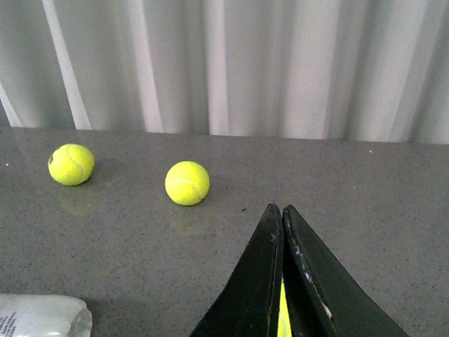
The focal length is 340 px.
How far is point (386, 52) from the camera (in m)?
0.635
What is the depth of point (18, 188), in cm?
55.0
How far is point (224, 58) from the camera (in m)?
0.636
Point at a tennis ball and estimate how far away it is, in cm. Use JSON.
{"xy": [188, 180], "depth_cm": 49.4}
